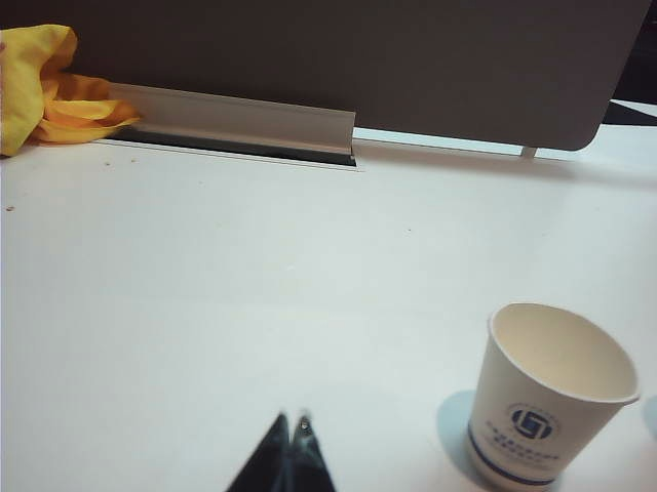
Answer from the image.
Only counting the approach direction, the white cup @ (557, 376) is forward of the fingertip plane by fourteen centimetres.
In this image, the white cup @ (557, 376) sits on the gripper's right.
